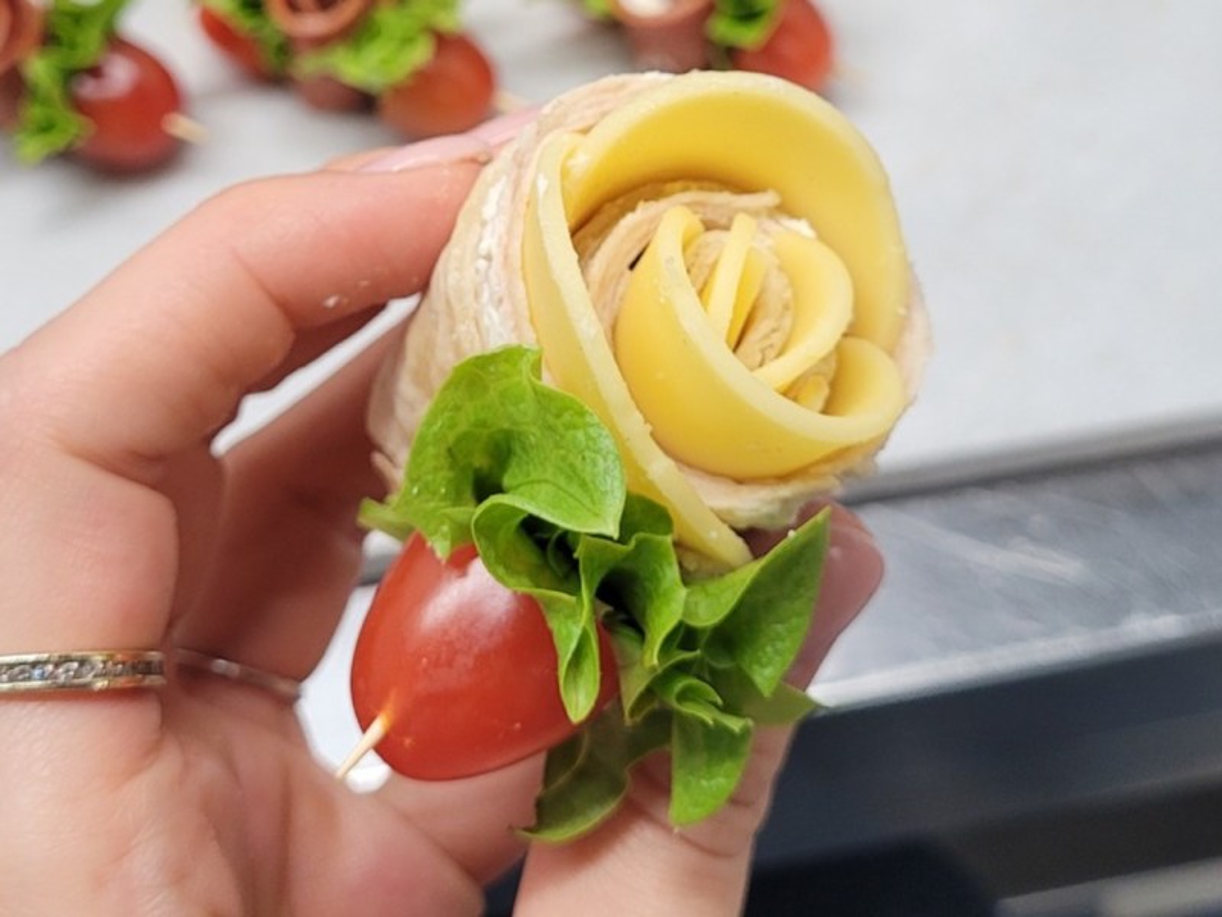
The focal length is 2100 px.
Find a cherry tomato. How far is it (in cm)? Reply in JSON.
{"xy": [459, 668], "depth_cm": 21.6}
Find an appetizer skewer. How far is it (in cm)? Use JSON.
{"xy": [633, 439], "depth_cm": 20.8}
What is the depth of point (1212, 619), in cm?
31.3
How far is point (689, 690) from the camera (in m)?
0.211
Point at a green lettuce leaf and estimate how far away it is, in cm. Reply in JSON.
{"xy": [611, 586], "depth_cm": 21.6}
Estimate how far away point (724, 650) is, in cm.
21.2
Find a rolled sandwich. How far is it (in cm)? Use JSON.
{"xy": [686, 297], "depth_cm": 20.8}
